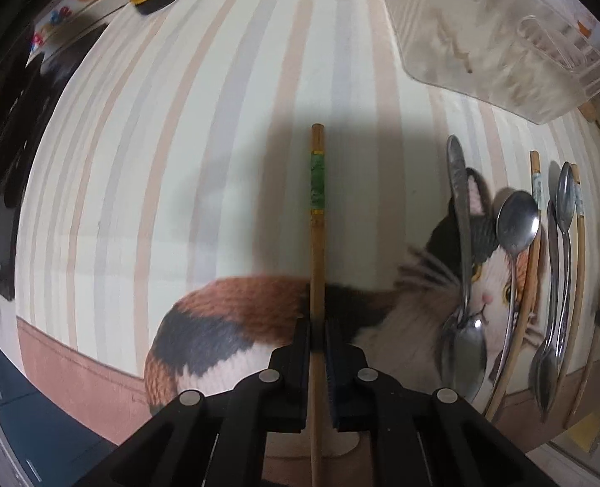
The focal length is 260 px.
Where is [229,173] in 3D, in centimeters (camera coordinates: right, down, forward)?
(-4.1, -4.0, 14.0)

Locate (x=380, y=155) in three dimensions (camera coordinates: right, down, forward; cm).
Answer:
(4.5, -5.1, 13.7)

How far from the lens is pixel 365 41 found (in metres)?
0.153

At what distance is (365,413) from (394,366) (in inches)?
2.76

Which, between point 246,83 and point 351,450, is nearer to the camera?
point 351,450

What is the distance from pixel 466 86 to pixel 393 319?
6.74 inches

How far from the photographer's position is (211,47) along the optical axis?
16.0 centimetres

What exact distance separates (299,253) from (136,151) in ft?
0.453

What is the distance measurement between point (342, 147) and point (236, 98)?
79 mm

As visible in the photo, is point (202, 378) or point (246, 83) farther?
point (246, 83)

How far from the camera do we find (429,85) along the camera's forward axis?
14.4cm

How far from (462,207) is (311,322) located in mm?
109

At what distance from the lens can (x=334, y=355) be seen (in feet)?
0.275

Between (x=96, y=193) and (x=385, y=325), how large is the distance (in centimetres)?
21.5

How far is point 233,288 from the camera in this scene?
0.427 ft

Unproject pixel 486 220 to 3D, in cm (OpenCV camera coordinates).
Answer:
(11.4, -1.6, 12.7)

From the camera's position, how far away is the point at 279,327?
0.126 metres

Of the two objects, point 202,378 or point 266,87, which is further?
point 266,87

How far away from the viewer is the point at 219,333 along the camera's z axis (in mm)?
127

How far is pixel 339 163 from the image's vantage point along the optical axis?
137 millimetres

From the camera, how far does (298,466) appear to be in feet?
0.369
